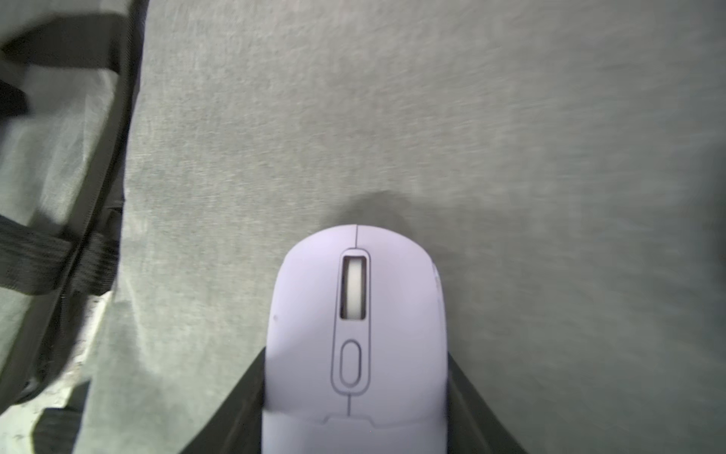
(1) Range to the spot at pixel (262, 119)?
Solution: approximately 11.9 centimeters
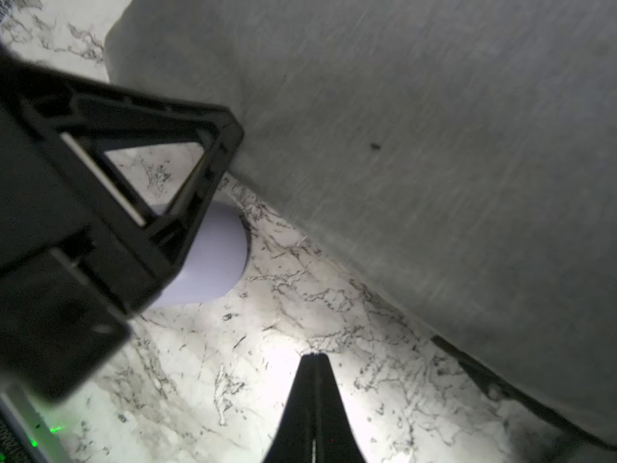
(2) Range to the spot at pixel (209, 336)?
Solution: approximately 16.8 centimeters
